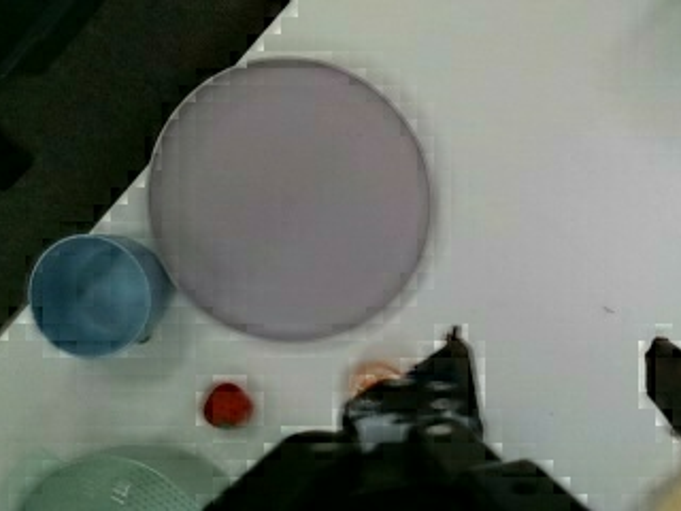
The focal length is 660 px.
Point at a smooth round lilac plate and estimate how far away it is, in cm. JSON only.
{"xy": [290, 199], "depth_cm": 54.2}
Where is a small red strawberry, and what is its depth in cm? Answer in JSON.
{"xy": [228, 405], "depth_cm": 53.7}
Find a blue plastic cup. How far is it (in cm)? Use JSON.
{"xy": [90, 294], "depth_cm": 52.9}
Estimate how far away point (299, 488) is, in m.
0.092
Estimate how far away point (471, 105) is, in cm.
55.3
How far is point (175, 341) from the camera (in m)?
0.542
